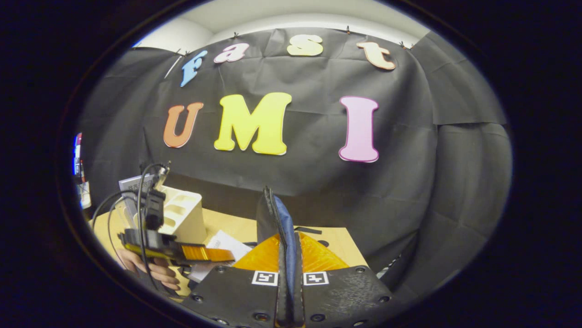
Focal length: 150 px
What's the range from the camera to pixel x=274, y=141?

62.5 centimetres

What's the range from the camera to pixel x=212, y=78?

67.9 centimetres

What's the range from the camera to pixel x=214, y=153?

66.5 centimetres

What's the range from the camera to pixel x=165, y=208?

33.2 centimetres

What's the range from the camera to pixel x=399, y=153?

52.6 centimetres

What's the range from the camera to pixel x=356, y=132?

55.3 centimetres

